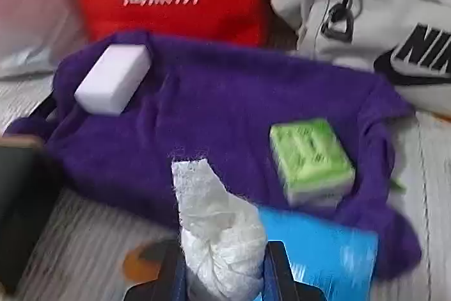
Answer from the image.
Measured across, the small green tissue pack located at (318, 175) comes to 5.7 cm.
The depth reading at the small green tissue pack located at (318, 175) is 29.9 cm.
